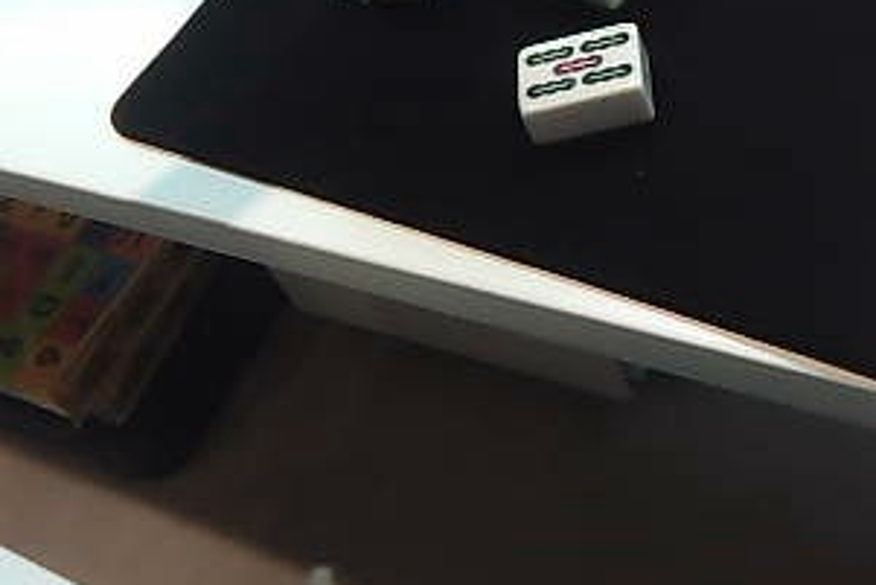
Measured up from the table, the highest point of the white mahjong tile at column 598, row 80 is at 0.9 inches.
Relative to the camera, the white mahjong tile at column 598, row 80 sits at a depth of 17.9 inches.
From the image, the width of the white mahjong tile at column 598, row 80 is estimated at 1.8 inches.
